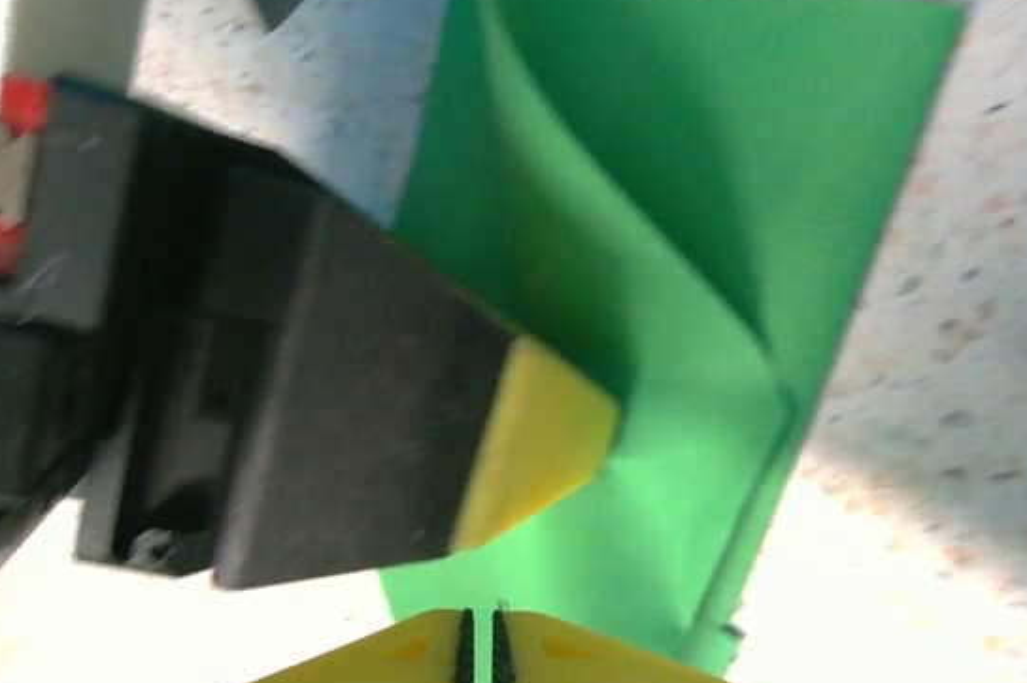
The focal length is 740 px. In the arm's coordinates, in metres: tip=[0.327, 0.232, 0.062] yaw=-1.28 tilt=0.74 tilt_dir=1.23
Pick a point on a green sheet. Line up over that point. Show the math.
Green sheet: at (661, 170)
Going straight down, the gripper lands at: (657, 545)
Error right in the picture ≈ 0.002 m
Error up in the picture ≈ 0.068 m
Picture right, in the arm's axes = (cos(yaw), sin(yaw)) = (cos(-1.28), sin(-1.28)) = (0.287, -0.958)
Picture up, in the arm's axes = (-sin(yaw), cos(yaw)) = (0.958, 0.287)
Move = error right · picture right + error up · picture up = 0.002 · (0.287, -0.958) + 0.068 · (0.958, 0.287) = (0.066, 0.018) m
New position = tip + move = (0.327, 0.232) + (0.066, 0.018) = (0.393, 0.250) m
Distance to move = √(0.066² + 0.018²) = 0.068 m
Lined up before moving (within 0.02 m)? 0.068 ≥ 0.02, so no
